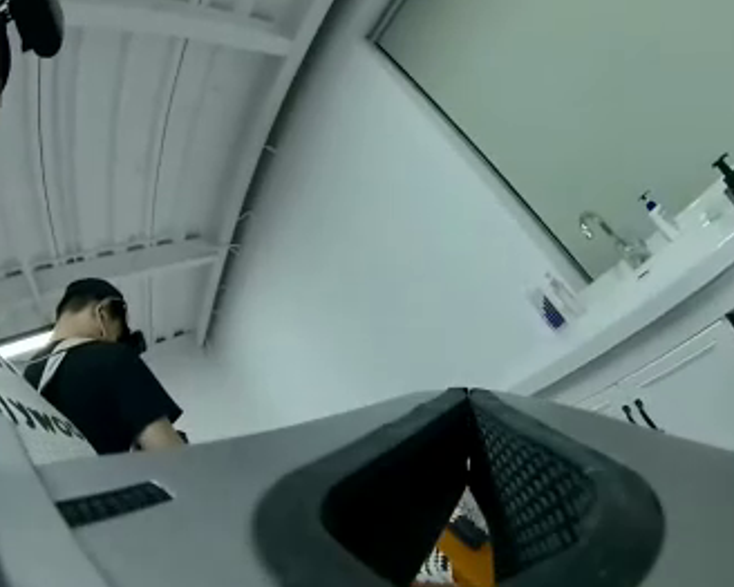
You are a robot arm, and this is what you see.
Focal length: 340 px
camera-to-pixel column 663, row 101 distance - 0.8 metres.
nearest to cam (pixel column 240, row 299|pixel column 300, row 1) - Pixel column 300, row 1.
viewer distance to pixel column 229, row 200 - 2.6 metres.
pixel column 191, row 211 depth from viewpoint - 2.6 metres.
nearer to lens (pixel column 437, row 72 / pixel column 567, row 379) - Pixel column 567, row 379.
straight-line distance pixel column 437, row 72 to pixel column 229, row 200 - 1.8 metres.
